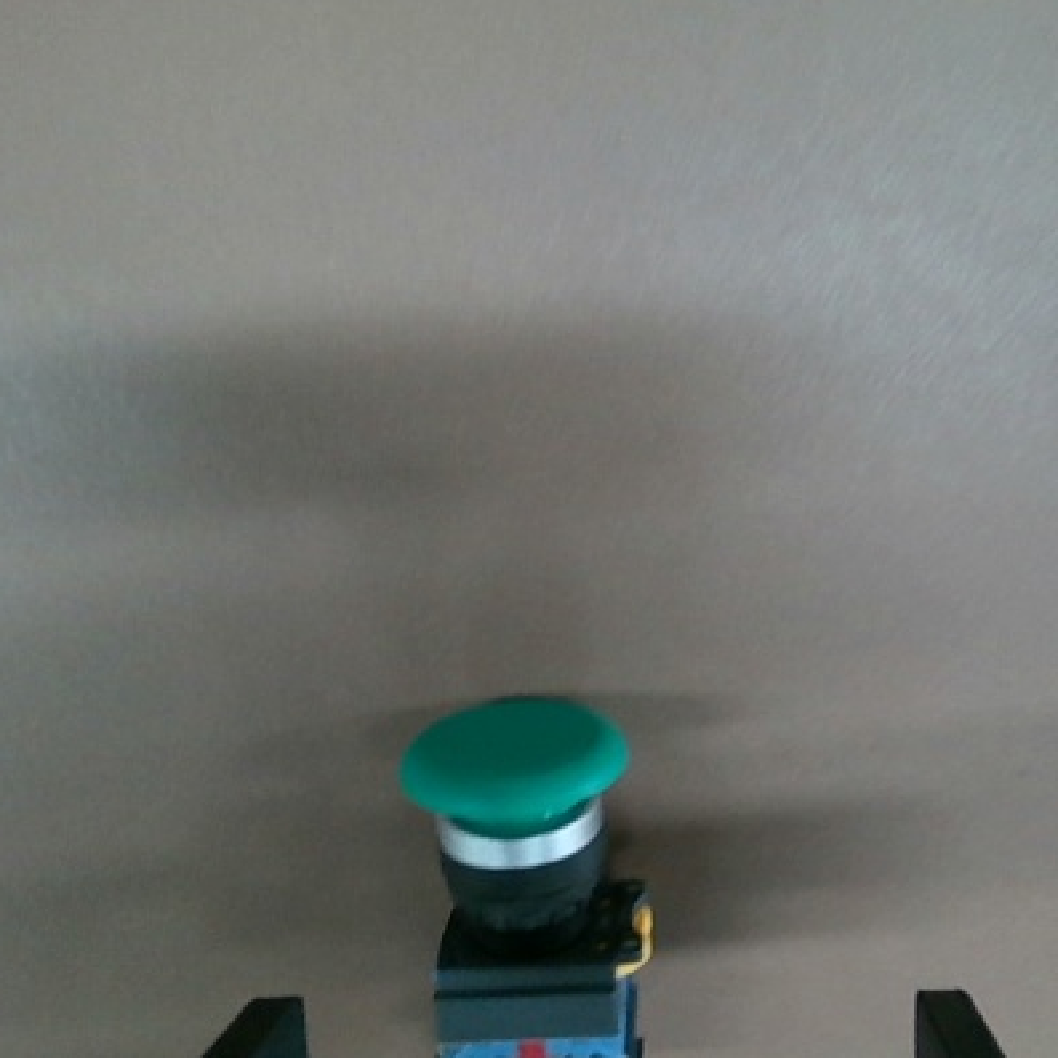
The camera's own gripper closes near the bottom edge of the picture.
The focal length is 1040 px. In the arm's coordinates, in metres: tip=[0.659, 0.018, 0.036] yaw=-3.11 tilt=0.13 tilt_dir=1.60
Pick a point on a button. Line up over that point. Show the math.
Button: at (521, 899)
Spot straight below the gripper: (617, 951)
Gap right in the picture: about -0.017 m
Gap up in the picture: about 0.012 m
Picture right, in the arm's axes = (cos(yaw), sin(yaw)) = (cos(-3.11), sin(-3.11)) = (-1.000, -0.032)
Picture up, in the arm's axes = (-sin(yaw), cos(yaw)) = (0.032, -1.000)
Move = gap right * picture right + gap up * picture up = -0.017 * (-1.000, -0.032) + 0.012 * (0.032, -1.000) = (0.017, -0.011) m
Goal = tip + move = (0.659, 0.018) + (0.017, -0.011) = (0.676, 0.007) m
Distance to move = sqrt(0.017^2 + (-0.011)^2) = 0.02025 m
Lined up before moving (within 0.02 m)? 0.02025 >= 0.02, so no
